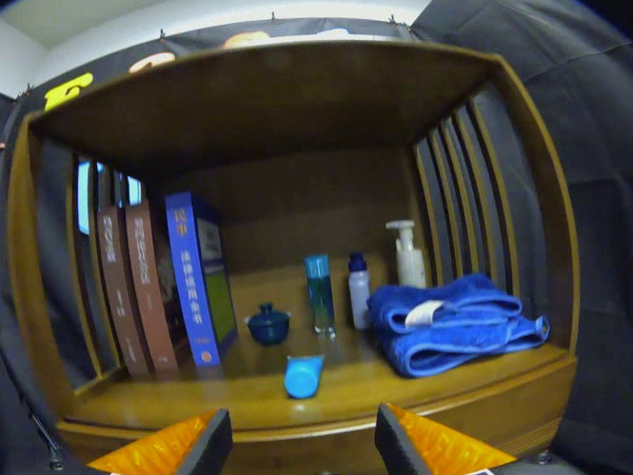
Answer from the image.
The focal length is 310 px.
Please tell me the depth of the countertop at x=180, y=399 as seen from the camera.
Approx. 25.6 cm.
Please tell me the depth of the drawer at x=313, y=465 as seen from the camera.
Approx. 18.9 cm.
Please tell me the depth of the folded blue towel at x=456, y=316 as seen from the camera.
Approx. 28.2 cm.
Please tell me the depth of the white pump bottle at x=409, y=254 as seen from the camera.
Approx. 47.6 cm.
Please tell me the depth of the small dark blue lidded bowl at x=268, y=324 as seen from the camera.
Approx. 42.6 cm.
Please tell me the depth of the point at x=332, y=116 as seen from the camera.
Approx. 42.8 cm.
